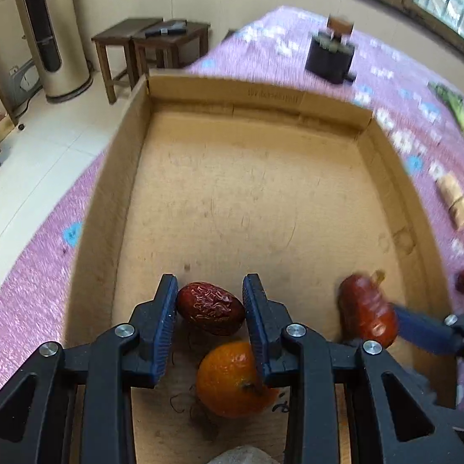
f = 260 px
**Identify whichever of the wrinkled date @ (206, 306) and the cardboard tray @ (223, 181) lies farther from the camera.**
The cardboard tray

